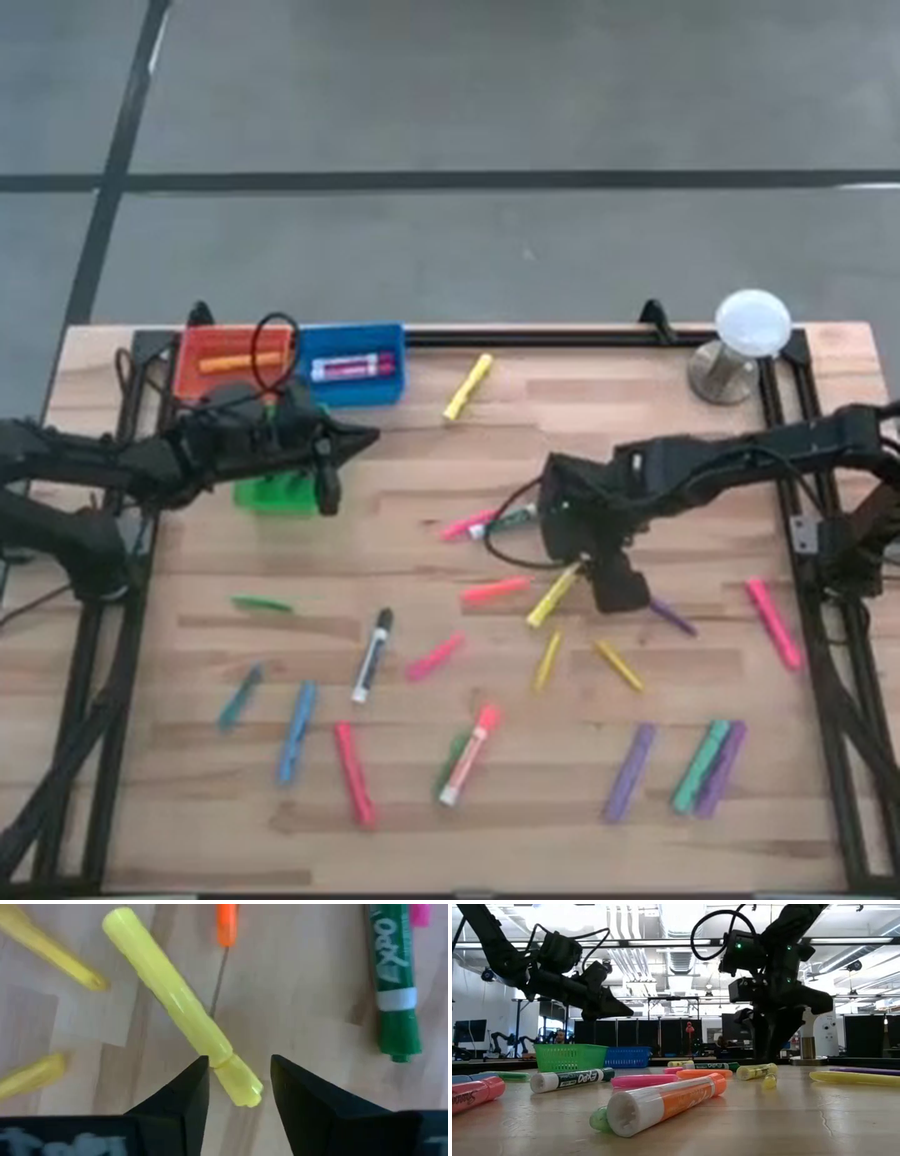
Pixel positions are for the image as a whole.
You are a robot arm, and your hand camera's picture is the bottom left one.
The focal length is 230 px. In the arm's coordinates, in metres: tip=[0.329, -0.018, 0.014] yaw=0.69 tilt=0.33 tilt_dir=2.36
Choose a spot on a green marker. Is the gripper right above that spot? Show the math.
Green marker: pixel (393, 981)
Spot straight below the gripper: (243, 1062)
Offset right in the picture ≈ 0.077 m
Offset up in the picture ≈ 0.043 m
Picture right, in the arm's axes = (cos(yaw), sin(yaw)) = (cos(0.69), sin(0.69)) = (0.771, 0.637)
Picture up, in the arm's axes = (-sin(yaw), cos(yaw)) = (-0.637, 0.771)
Move = offset right × picture right + offset up × picture up = 0.077 × (0.771, 0.637) + 0.043 × (-0.637, 0.771) = (0.032, 0.082) m
New position = tip + move = (0.329, -0.018) + (0.032, 0.082) = (0.361, 0.064) m
Distance to move = √(0.032² + 0.082²) = 0.088 m
Lined up (within 0.02 m)? 0.088 ≥ 0.02, so no
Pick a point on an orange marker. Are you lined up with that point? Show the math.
Orange marker: pixel (225, 923)
Spot straight below the gripper: (243, 1062)
Offset right in the picture ≈ -0.010 m
Offset up in the picture ≈ 0.074 m
Picture right, in the arm's axes = (cos(yaw), sin(yaw)) = (cos(0.69), sin(0.69)) = (0.771, 0.637)
Picture up, in the arm's axes = (-sin(yaw), cos(yaw)) = (-0.637, 0.771)
Move = offset right × picture right + offset up × picture up = -0.010 × (0.771, 0.637) + 0.074 × (-0.637, 0.771) = (-0.055, 0.051) m
New position = tip + move = (0.329, -0.018) + (-0.055, 0.051) = (0.274, 0.033) m
Distance to move = √((-0.055)² + 0.051²) = 0.075 m
Lined up (within 0.02 m)? 0.075 ≥ 0.02, so no
